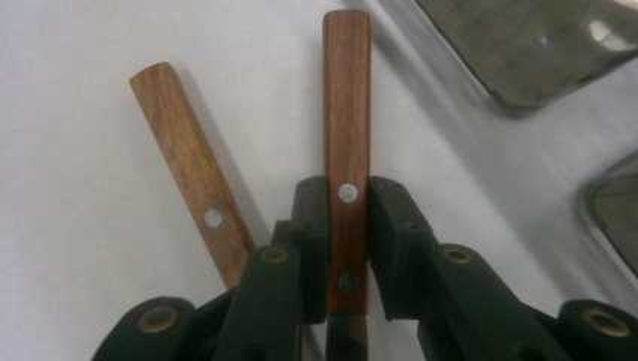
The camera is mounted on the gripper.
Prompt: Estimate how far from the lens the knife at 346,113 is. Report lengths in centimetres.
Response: 8.7

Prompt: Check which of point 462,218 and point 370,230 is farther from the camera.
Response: point 462,218

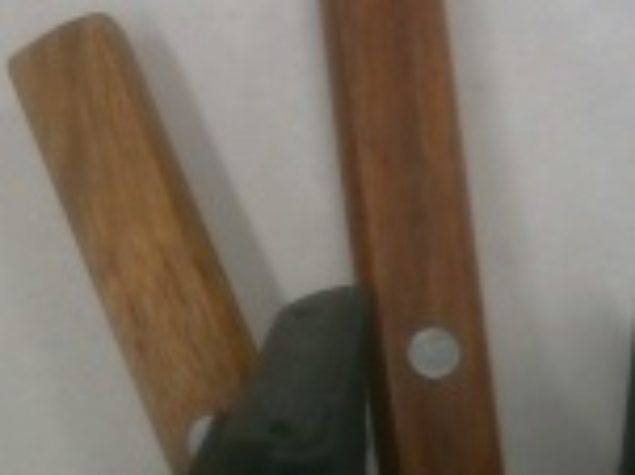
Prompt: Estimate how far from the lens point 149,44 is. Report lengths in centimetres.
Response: 13.7

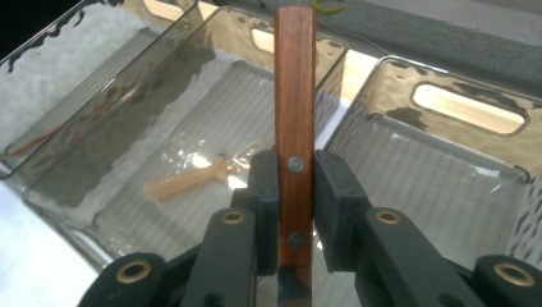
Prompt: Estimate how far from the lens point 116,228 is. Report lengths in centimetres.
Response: 27.2

